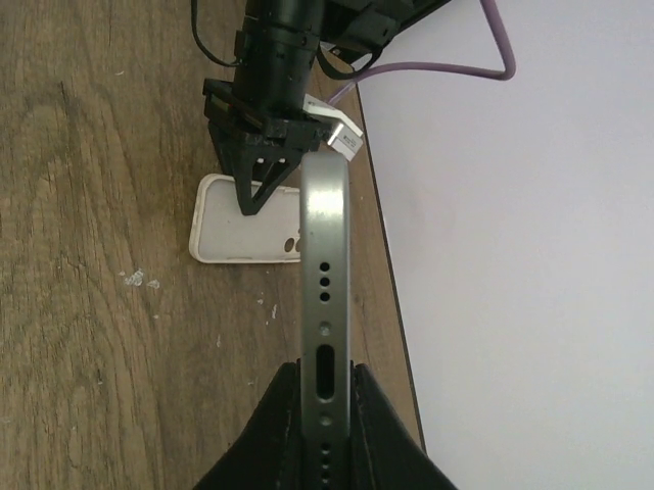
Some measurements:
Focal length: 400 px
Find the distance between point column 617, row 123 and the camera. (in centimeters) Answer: Its depth is about 44.6 cm.
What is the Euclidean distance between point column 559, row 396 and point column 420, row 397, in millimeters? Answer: 185 mm or so.
